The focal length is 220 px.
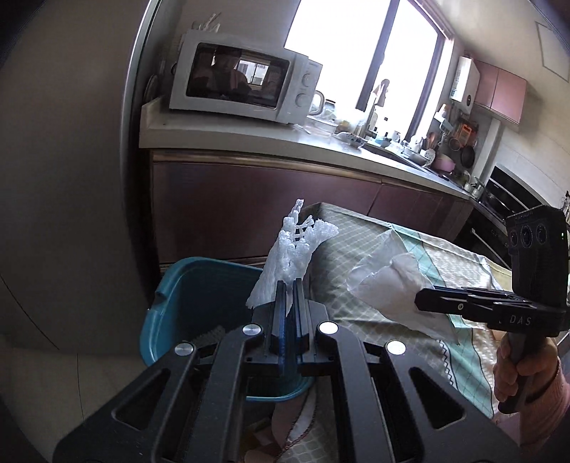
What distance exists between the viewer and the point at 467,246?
1384 mm

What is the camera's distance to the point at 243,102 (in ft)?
1.80

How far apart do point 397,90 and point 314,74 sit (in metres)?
1.18

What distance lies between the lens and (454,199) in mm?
1209

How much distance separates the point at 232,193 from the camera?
501mm

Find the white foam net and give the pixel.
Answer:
[296, 249]

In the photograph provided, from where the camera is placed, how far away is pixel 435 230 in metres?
1.32

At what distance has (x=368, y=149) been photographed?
1172 millimetres

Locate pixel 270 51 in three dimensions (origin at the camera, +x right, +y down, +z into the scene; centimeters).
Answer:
(-4.9, -50.7, 46.6)

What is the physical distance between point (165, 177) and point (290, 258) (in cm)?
39.8

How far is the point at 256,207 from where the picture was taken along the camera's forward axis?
1.825 feet

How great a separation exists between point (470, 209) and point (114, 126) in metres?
2.12

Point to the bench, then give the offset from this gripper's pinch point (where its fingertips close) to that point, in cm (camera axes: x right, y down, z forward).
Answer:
(350, 243), offset (10.1, -1.3, 21.1)

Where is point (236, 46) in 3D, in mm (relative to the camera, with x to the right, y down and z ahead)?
(-139, -501, 427)

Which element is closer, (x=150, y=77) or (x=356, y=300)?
(x=356, y=300)

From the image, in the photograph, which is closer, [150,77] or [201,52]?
[150,77]

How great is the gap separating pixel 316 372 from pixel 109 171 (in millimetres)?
390

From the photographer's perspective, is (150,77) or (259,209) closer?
(150,77)

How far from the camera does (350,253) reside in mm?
319
